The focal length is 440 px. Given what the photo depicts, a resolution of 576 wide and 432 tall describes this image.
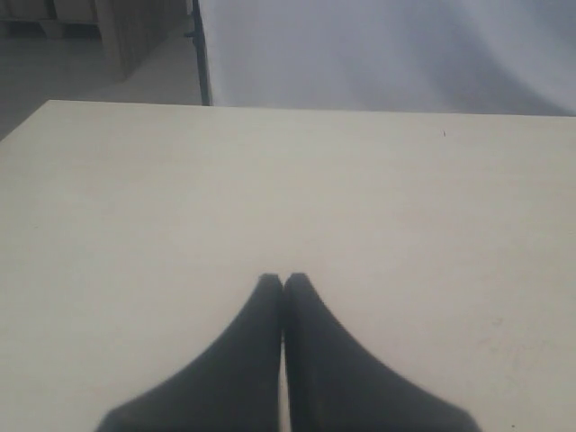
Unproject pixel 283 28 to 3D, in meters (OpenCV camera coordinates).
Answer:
(-0.005, -0.332, 0.881)

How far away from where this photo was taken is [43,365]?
0.301 meters

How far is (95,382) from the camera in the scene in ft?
0.955

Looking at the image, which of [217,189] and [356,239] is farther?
[217,189]

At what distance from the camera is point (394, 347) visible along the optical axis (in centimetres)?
31.5

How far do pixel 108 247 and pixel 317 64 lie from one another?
0.649 meters

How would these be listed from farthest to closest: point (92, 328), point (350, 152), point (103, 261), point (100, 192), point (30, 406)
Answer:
point (350, 152), point (100, 192), point (103, 261), point (92, 328), point (30, 406)

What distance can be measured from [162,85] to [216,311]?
2331 millimetres

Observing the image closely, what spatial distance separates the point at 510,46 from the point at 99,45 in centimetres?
279.0

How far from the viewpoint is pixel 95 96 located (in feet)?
7.501

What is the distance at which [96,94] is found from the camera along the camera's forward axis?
230.9cm

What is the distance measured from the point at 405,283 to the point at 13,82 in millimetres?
2719

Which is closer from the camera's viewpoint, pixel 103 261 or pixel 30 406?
pixel 30 406

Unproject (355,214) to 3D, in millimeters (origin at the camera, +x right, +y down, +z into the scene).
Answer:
(69, 19, 446)

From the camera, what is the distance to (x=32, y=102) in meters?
2.207

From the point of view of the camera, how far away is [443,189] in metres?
0.488

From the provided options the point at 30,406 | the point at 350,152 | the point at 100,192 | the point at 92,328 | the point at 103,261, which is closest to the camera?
the point at 30,406

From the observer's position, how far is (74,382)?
11.49 inches

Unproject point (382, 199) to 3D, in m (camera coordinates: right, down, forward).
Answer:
(0.102, 0.004, 0.470)

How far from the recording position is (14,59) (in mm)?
2730

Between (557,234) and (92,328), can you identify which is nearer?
(92,328)

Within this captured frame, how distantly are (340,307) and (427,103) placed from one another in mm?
711

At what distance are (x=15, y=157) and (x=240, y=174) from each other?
0.877 feet
